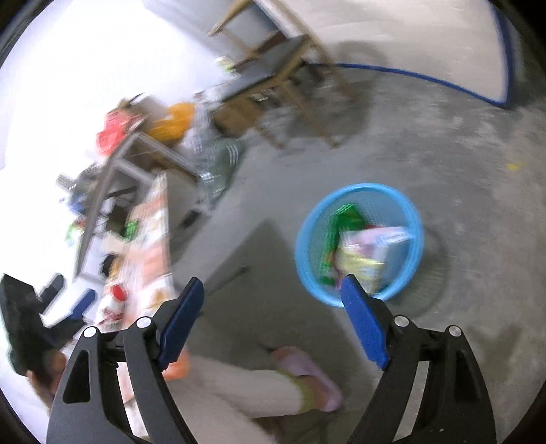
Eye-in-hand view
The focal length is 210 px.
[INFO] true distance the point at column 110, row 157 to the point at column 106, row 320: 85 centimetres
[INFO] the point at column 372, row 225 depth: 48 centimetres
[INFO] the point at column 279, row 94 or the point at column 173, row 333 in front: the point at column 173, row 333
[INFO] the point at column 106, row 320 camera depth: 33 centimetres
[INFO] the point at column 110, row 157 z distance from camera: 79 centimetres
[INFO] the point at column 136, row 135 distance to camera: 118 centimetres
